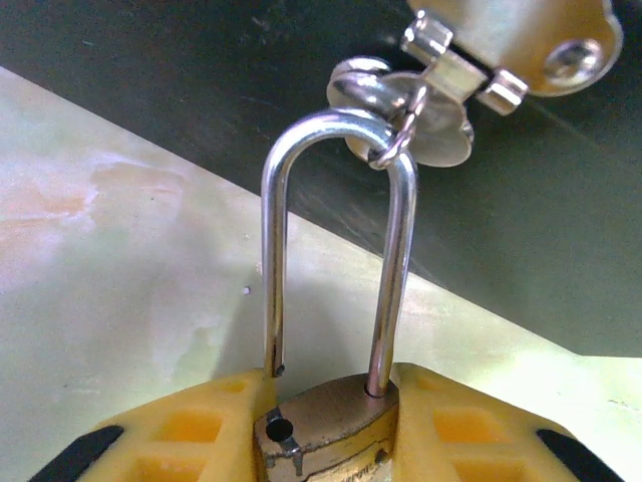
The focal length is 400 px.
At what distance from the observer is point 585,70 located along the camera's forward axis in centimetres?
4.9

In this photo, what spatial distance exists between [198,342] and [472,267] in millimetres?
72

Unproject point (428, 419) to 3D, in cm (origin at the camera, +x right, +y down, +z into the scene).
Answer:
(1.8, 3.0, 6.6)

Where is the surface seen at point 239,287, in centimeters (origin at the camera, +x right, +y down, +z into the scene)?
(-2.1, 1.2, 10.0)

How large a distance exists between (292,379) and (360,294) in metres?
0.03

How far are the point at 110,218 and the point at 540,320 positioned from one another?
12.4 cm

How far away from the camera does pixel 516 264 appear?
0.316ft

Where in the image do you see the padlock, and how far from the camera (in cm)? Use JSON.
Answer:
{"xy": [330, 423], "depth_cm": 7.1}

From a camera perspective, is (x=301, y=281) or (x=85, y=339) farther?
(x=301, y=281)

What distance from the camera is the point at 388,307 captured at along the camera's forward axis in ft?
0.25

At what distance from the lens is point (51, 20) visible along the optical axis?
0.238ft

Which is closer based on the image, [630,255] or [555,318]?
[630,255]

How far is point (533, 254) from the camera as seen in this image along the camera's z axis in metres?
0.09

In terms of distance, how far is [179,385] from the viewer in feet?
0.29

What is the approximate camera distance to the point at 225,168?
0.10 metres

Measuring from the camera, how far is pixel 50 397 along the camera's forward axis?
3.19 inches

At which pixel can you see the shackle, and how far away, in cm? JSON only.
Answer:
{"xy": [398, 261], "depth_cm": 7.1}

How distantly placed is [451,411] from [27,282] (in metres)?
0.09

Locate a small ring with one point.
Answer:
(388, 153)
